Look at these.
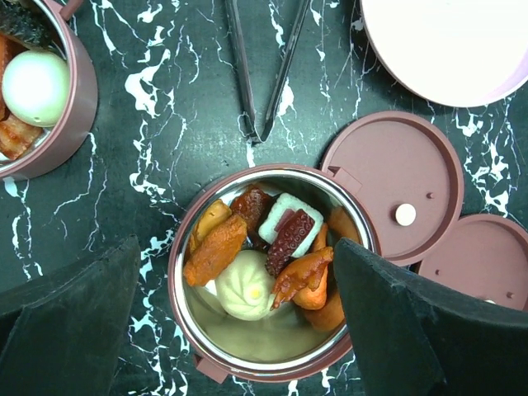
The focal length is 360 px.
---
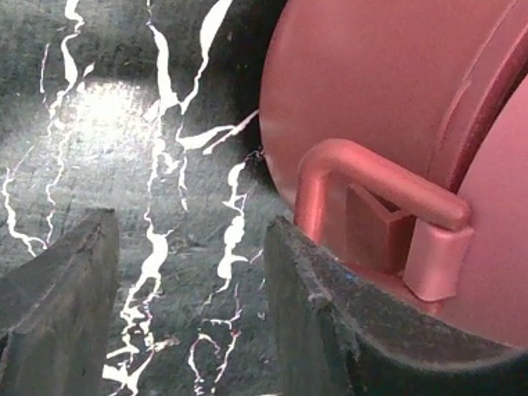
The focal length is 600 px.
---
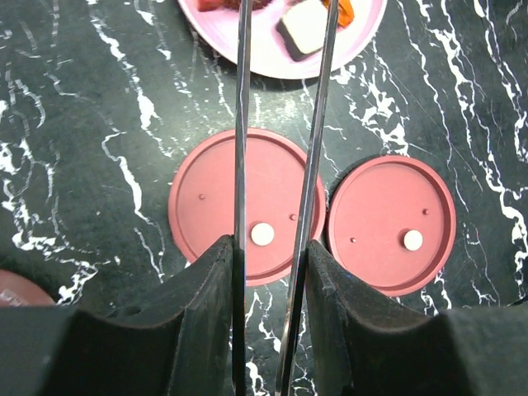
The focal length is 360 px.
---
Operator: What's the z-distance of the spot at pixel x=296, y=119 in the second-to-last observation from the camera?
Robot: The spot at pixel x=296, y=119 in the second-to-last observation sits about 18.1 cm away.
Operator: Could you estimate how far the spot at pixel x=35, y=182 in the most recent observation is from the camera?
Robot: About 30.1 cm from the camera.
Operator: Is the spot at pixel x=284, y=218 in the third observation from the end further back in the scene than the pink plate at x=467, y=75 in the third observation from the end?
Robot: no
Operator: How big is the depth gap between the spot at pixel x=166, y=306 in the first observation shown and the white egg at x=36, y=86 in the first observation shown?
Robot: I'd say 8.2 cm.
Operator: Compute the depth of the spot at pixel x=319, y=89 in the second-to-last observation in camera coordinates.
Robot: Approximately 16.9 cm.
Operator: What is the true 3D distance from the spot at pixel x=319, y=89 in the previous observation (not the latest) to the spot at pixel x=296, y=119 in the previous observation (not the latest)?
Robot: roughly 1.4 cm
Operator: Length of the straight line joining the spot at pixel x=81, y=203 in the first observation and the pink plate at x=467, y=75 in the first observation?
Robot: ~37.1 cm
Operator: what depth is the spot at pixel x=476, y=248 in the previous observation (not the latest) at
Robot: Maybe 13.0 cm.
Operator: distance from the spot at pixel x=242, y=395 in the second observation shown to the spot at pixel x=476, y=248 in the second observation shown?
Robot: Roughly 19.2 cm.
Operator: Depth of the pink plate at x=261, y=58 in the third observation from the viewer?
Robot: 32.0 cm.
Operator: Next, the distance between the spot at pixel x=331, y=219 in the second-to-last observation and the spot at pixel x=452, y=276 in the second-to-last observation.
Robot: Approximately 3.6 cm.
